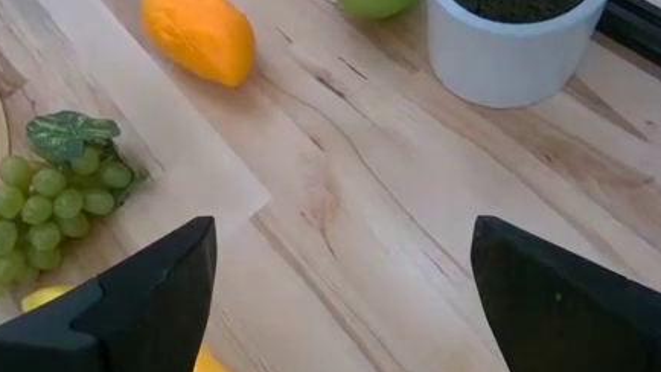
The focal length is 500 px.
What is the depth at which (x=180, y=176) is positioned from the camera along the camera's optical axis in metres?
0.334

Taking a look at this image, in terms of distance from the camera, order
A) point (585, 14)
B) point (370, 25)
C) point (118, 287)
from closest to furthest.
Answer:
1. point (118, 287)
2. point (585, 14)
3. point (370, 25)

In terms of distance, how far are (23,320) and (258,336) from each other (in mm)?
233

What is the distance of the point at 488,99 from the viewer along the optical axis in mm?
306

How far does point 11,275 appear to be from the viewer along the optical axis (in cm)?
29.5

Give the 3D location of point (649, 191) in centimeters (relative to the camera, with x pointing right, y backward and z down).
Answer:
(17.3, -27.9, 0.2)

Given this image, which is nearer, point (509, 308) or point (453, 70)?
point (509, 308)

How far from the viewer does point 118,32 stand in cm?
39.8

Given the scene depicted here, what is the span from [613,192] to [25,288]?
1.202 feet

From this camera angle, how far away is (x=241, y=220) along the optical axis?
1.030 ft

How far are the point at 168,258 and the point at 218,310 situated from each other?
224mm

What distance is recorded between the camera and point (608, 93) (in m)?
0.304

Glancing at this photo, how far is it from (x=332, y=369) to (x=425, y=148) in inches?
5.51

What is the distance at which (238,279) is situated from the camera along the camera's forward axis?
0.299m

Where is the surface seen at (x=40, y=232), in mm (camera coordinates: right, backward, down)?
(-180, -297, 29)

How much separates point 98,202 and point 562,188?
284mm

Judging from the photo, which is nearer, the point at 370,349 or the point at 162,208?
the point at 370,349

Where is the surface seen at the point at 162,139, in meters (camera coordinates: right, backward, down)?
(-0.121, -0.348, -0.033)

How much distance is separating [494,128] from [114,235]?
25.4cm

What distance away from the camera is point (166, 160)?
0.341 metres

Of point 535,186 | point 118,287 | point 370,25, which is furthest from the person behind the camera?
point 370,25

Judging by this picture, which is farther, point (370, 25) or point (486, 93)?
point (370, 25)

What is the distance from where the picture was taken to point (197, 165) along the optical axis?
33.5 centimetres
